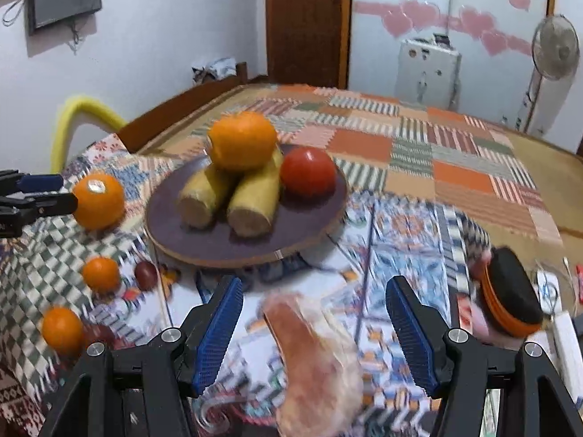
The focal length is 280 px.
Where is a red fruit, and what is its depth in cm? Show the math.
Pixel: (308, 172)
Opposite edges: (280, 173), (336, 173)
Size in the image = 336 − 280 = 56 px
True size ≈ 5.1 cm
Distance from the camera = focal length × true size ÷ size in the image = 280 × 5.1 ÷ 56 = 25.5 cm
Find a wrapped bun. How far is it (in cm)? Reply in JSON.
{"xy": [316, 368], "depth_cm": 13.4}
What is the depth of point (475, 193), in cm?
61.7
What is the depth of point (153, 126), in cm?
80.9
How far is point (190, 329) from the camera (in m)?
0.078
